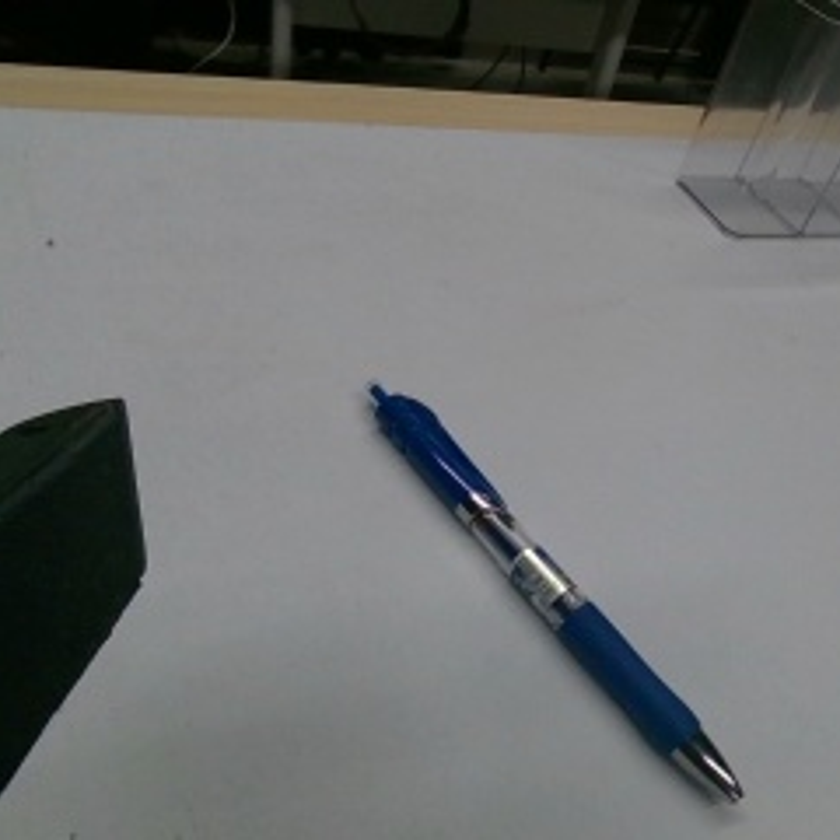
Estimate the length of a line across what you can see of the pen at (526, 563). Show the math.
Actual size ≈ 14.9 cm
Opposite edges: (371, 384), (731, 799)
Apparent size = √((731 − 371)² + (799 − 384)²) = 549 px
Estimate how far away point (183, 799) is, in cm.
15.5
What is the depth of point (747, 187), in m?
0.401
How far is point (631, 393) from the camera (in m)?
0.272
